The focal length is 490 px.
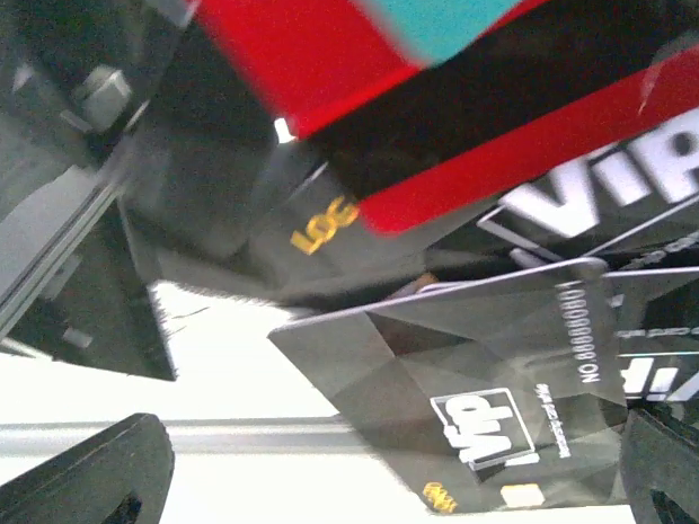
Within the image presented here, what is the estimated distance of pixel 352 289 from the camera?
77 mm

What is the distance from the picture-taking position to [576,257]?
65 mm

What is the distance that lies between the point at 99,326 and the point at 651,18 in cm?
10.1

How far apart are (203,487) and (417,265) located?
0.391 feet

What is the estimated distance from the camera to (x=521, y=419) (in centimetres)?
9.4

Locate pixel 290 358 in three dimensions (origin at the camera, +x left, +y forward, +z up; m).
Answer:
(0.011, 0.091, -0.018)

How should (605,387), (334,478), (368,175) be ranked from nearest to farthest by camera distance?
1. (368,175)
2. (605,387)
3. (334,478)

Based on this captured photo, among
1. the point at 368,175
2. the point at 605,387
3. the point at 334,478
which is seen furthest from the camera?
the point at 334,478

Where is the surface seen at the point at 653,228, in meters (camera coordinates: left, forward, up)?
(-0.039, 0.059, 0.004)

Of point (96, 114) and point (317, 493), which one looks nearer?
point (96, 114)

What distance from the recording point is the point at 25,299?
0.096 meters

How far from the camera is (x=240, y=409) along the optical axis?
11.3cm

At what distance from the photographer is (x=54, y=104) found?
64 mm

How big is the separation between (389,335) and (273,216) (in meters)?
0.028

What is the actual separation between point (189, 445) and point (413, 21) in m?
0.121

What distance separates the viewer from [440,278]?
0.235 feet

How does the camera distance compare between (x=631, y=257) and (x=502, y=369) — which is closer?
(x=631, y=257)

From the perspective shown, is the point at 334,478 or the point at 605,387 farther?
the point at 334,478

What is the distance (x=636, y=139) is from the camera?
0.052 m

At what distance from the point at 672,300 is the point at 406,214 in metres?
0.041

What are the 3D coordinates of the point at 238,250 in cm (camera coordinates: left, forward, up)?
(1.7, 7.6, 0.2)

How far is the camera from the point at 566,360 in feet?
0.258

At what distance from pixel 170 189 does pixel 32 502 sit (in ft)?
0.146
